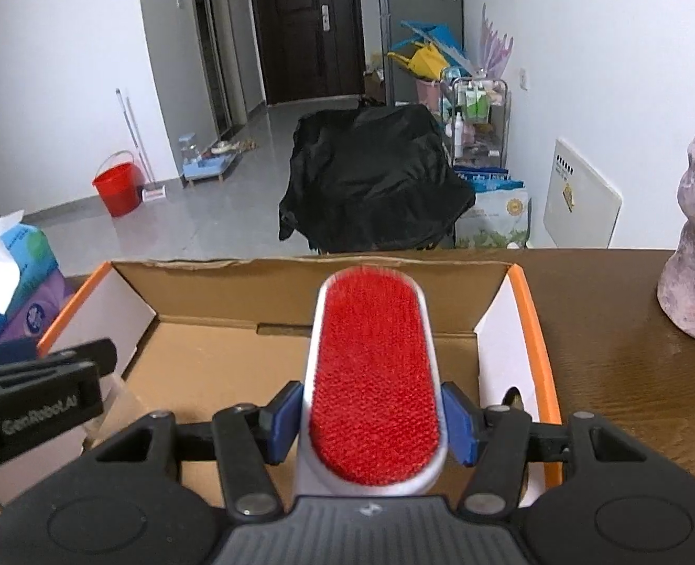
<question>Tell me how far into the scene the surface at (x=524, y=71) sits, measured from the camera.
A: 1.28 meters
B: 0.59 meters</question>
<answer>A</answer>
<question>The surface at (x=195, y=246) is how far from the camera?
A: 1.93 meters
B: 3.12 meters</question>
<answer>A</answer>
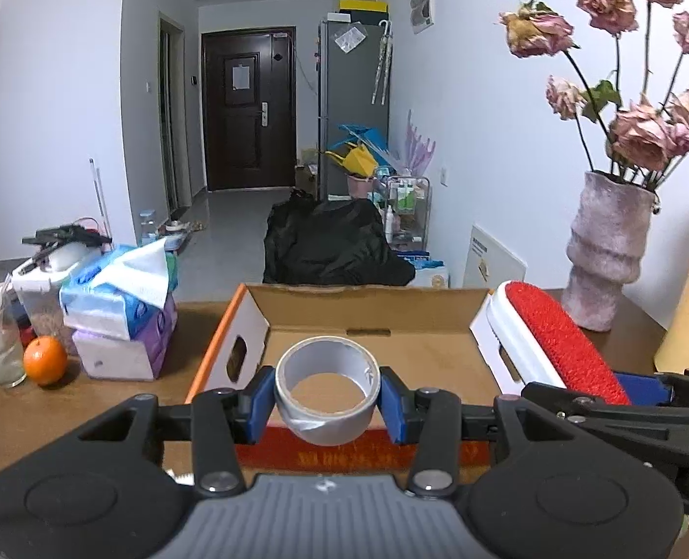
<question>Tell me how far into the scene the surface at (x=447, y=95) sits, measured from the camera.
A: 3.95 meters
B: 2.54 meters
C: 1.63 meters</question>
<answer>C</answer>
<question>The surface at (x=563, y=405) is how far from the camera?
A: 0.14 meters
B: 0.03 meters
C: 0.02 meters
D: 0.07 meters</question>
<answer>A</answer>
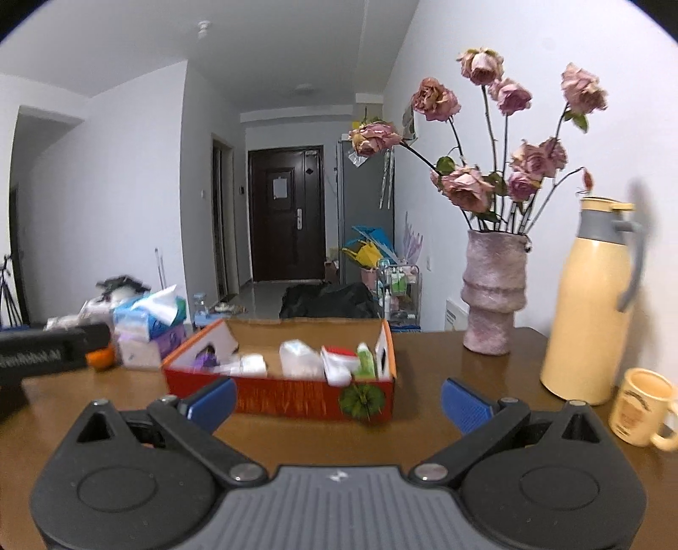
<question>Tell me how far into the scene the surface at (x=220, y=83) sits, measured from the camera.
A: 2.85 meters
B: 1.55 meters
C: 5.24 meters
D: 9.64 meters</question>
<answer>A</answer>
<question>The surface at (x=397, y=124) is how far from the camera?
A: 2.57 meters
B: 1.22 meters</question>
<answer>A</answer>
